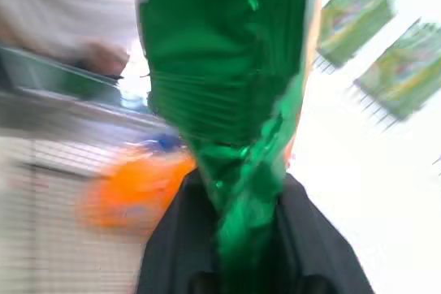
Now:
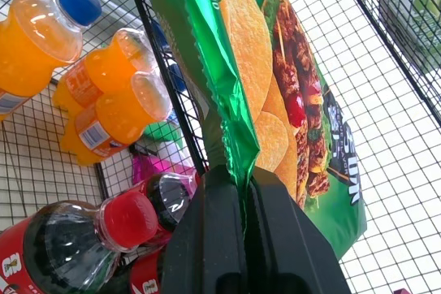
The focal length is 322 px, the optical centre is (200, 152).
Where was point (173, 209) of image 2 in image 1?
hidden
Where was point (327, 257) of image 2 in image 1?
on the gripper
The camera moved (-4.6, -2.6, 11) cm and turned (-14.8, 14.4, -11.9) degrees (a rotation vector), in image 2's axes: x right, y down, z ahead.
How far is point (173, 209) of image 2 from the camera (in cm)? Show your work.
Same point in image 1: hidden, so can't triangulate
Estimated depth: about 28.9 cm
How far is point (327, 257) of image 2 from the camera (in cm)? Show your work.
Same point in image 1: it moves with the camera, so can't triangulate
Estimated depth: about 6.4 cm
